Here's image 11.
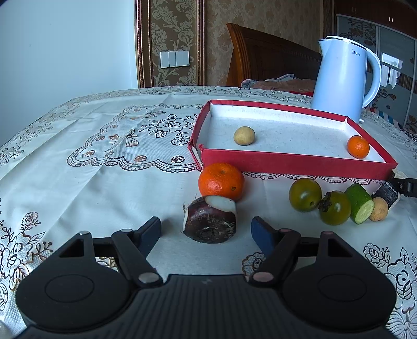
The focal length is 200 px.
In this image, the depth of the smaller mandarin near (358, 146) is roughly 24.8 cm.
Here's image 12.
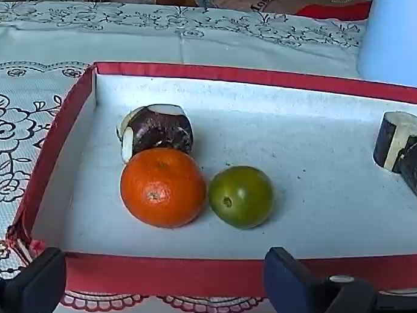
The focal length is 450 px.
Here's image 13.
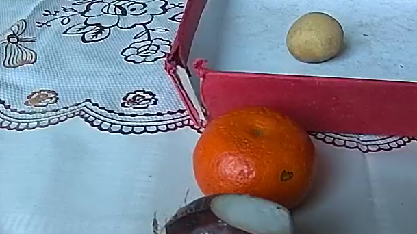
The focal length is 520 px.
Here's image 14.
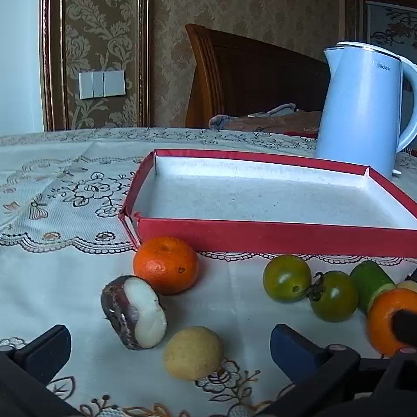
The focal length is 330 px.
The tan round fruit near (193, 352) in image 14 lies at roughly 15.5 cm from the camera.
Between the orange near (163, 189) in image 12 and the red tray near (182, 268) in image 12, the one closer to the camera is the red tray.
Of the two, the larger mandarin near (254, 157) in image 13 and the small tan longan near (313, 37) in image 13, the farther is the small tan longan.
